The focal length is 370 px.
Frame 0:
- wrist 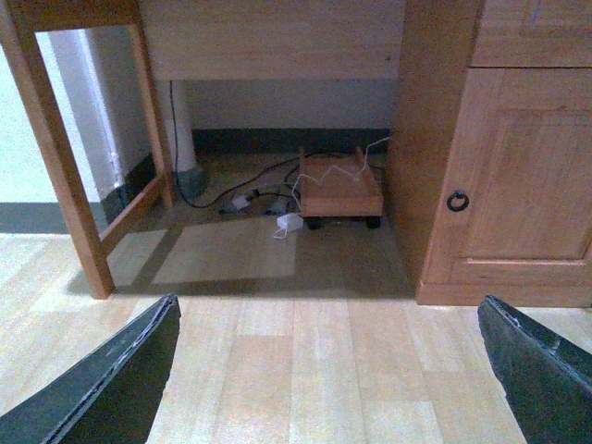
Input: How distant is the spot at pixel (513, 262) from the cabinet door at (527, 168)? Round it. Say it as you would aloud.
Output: twenty-two centimetres
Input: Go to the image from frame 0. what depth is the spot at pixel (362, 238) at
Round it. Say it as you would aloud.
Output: one hundred eleven centimetres
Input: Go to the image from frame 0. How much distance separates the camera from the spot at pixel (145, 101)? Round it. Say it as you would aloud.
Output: one hundred ten centimetres
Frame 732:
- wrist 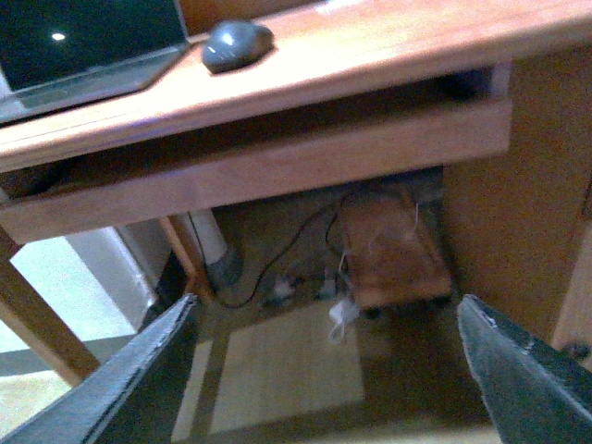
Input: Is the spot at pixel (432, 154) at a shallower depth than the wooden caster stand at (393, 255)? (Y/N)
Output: Y
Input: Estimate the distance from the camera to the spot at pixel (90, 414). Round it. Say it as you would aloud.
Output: six centimetres
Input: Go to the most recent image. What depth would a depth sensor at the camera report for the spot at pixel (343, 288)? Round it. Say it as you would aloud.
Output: one hundred nine centimetres
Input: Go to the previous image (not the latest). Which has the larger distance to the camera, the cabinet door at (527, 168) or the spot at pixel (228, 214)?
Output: the spot at pixel (228, 214)
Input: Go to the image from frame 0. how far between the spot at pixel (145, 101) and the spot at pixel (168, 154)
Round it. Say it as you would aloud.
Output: nineteen centimetres
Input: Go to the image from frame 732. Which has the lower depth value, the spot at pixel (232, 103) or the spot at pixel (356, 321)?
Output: the spot at pixel (232, 103)
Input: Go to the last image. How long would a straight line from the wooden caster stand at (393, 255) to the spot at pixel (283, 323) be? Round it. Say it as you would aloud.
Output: thirty-six centimetres
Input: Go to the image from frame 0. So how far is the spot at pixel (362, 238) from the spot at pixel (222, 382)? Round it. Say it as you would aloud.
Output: fifty-nine centimetres
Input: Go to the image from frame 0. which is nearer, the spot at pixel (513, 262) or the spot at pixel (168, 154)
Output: the spot at pixel (513, 262)
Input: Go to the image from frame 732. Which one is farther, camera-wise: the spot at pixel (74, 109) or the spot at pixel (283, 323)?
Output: the spot at pixel (283, 323)
